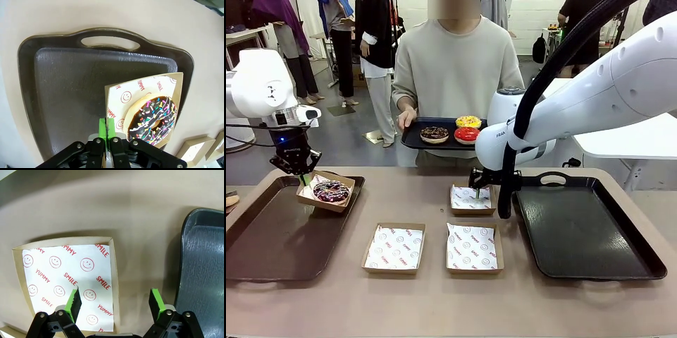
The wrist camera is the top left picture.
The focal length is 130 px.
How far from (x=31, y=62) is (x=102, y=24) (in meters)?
0.134

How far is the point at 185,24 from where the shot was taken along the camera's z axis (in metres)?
0.184

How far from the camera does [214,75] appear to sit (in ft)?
0.748

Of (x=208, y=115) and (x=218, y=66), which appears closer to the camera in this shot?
(x=218, y=66)

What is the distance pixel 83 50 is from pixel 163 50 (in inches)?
4.89

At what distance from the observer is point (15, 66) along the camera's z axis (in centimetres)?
18.9

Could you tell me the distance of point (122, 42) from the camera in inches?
7.33

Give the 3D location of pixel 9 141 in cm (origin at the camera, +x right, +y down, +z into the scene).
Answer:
(-29.1, 16.2, 26.1)

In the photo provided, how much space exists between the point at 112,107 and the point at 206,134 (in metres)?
0.378

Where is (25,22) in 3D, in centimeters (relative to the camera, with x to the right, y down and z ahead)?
(-14.5, -10.9, 16.2)

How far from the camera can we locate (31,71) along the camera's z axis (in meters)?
0.189

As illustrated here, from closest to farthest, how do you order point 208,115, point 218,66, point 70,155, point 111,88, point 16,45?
point 70,155
point 111,88
point 16,45
point 218,66
point 208,115

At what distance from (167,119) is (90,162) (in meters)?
0.147

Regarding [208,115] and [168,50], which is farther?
[208,115]

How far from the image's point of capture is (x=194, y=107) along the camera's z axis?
0.256 meters

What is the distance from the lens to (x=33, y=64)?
0.187m

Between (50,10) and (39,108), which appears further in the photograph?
(39,108)

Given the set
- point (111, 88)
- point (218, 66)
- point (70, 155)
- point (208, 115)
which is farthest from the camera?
point (208, 115)

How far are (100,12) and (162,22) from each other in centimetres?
10.3

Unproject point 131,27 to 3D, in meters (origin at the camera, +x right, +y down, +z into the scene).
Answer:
(0.035, -0.094, 0.183)

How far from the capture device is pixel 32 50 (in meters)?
0.173

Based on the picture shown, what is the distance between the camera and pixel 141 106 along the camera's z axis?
159mm

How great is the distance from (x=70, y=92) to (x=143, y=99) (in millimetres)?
123
